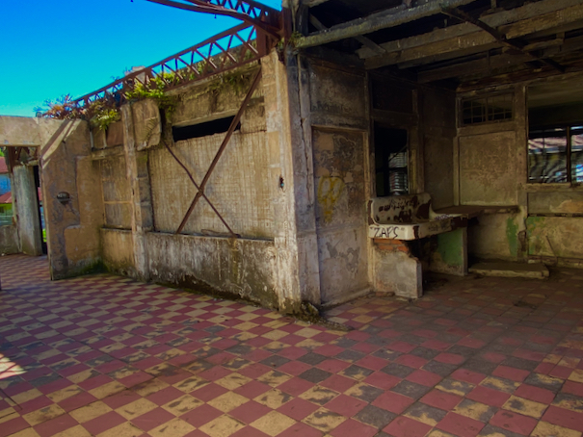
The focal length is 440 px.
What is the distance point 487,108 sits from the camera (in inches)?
361

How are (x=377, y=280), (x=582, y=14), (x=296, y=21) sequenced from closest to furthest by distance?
(x=582, y=14) → (x=296, y=21) → (x=377, y=280)

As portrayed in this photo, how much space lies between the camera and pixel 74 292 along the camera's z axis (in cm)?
867

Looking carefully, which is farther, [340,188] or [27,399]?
[340,188]

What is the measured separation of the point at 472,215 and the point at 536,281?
1.55m

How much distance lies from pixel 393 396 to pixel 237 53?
18.0 ft

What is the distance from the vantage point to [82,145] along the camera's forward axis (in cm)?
1030

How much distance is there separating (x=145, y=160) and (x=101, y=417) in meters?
6.28

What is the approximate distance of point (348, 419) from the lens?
356cm

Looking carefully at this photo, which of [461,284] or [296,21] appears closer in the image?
[296,21]

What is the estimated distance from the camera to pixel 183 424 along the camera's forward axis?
363 centimetres

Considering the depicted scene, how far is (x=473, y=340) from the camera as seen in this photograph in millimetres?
5071

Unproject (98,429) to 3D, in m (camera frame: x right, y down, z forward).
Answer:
(-1.59, 1.74, 3.63)

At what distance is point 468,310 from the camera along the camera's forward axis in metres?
6.15

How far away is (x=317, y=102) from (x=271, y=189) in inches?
56.5

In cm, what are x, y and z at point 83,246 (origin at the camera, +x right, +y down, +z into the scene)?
(-489, 67, 1039)

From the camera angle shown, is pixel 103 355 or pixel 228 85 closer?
pixel 103 355

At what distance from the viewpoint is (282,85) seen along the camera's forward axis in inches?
243

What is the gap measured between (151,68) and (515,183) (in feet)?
24.1

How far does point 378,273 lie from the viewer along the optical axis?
7.25 m

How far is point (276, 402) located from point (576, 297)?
5031 millimetres

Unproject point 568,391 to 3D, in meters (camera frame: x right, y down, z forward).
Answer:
(2.39, 1.50, 3.84)

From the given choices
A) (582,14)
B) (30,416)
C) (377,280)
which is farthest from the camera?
(377,280)
